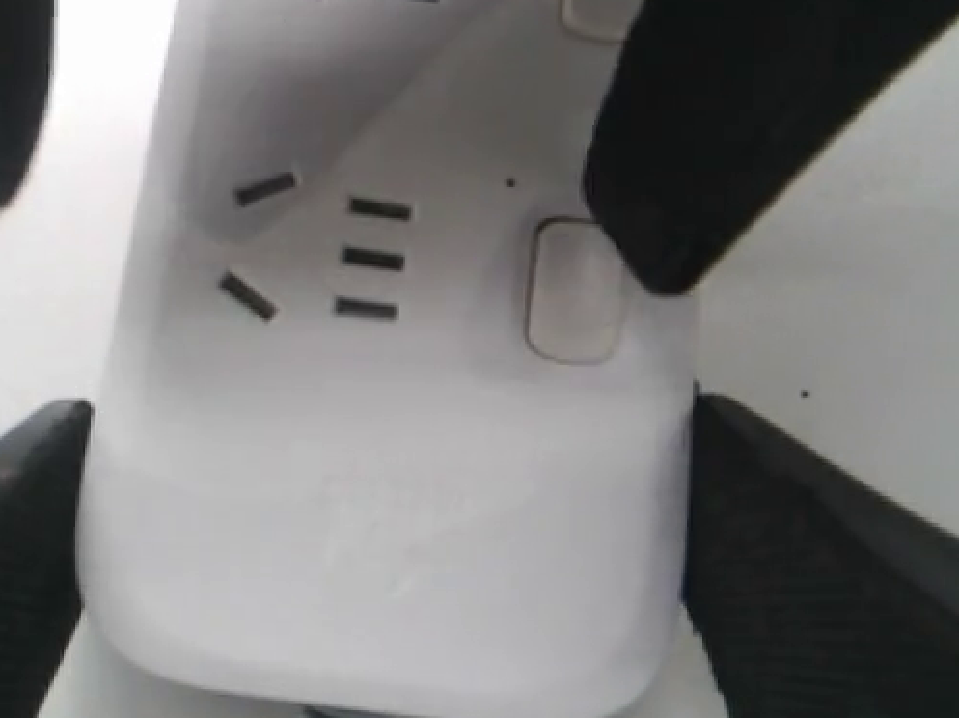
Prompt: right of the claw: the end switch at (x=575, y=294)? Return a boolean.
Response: true

